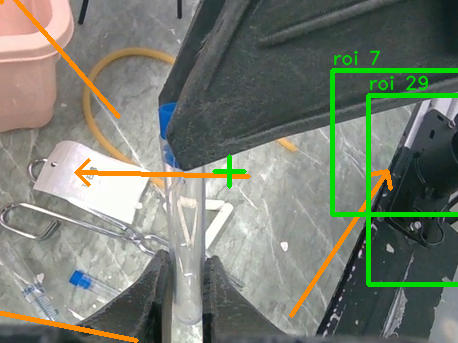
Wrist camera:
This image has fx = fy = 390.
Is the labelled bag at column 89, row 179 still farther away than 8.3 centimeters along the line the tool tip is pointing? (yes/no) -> Yes
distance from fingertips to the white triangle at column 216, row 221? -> 24.3 centimeters
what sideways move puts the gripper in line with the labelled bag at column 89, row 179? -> Left by 10.9 centimeters
